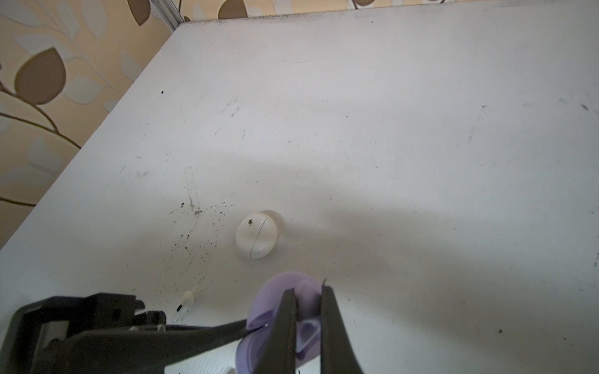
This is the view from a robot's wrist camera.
Question: If the lavender earbud near (306, 305) should be pushed toward the white earbud near (186, 301), do the fingers go on its right or left side in the camera image?
Answer: right

Question: Suppose a cable pulls the lavender earbud near (306, 305) and the white earbud near (186, 301) toward the lens at the same speed. Does the white earbud near (186, 301) arrive first?
Answer: no

Question: If I tell a helper to swap the lavender earbud near (306, 305) with the white earbud near (186, 301), in which direction would they carry the white earbud near (186, 301) across the image, left or right?
Answer: right

Question: Would the lens need a shorter focus distance for the lavender earbud near (306, 305) than for the white earbud near (186, 301)?
Answer: yes

